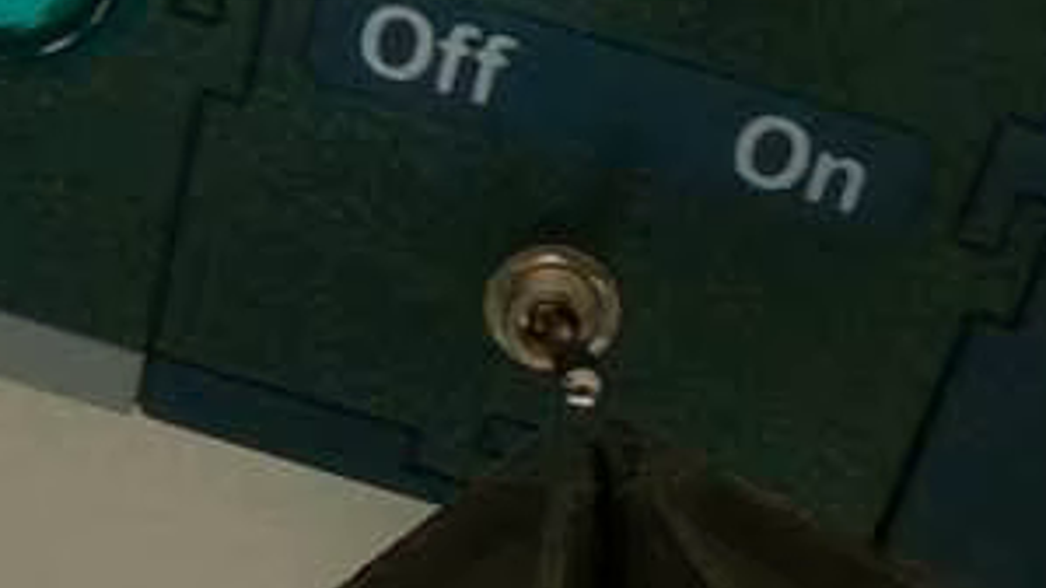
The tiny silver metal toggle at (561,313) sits 7 inches from the camera.
